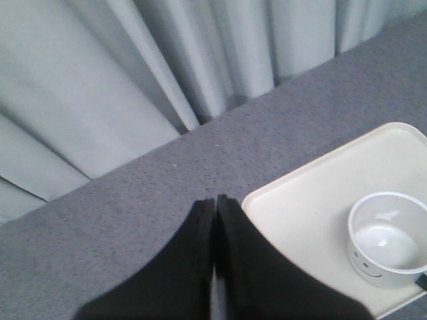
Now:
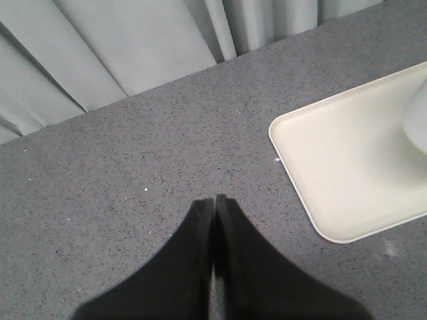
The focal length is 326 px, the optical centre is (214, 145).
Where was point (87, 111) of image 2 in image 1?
[49, 201]
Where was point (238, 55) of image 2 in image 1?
[201, 123]
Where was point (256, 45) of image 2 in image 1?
[217, 111]
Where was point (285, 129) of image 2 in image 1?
[257, 208]
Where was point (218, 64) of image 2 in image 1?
[181, 136]
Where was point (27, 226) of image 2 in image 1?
out of view
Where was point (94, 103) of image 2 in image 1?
[55, 192]
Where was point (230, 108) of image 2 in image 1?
[199, 186]
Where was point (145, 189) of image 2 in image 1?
hidden
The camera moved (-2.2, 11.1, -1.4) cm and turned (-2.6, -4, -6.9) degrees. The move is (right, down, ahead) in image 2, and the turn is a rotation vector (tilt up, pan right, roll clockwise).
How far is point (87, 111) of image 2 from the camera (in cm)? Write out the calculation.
In image 1: (49, 201)
Lens distortion: small
With the camera's turn undone = (49, 201) rotated by (2.6, 4, 6.9) degrees = (73, 166)
Disparity in y = 166 - 111 = 55 px
Pixels from centre = 166 - 145 = 21 px
Depth = (focal length * move down - pixels from centre * move ahead) / disparity = (326 * 11.1 - 21 * (-1.4)) / 55 = (3618.6 - (-29.4)) / 55 = 3648 / 55 = 66.3 cm
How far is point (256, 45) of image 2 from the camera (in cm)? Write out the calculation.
In image 1: (217, 111)
Lens distortion: small
With the camera's turn undone = (217, 111) rotated by (2.6, 4, 6.9) degrees = (245, 98)
Disparity in y = 98 - 45 = 53 px
Pixels from centre = 98 - 145 = -47 px
Depth = (focal length * move down - pixels from centre * move ahead) / disparity = (326 * 11.1 - (-47) * (-1.4)) / 53 = (3618.6 - 65.8) / 53 = 3552.8 / 53 = 67.0 cm
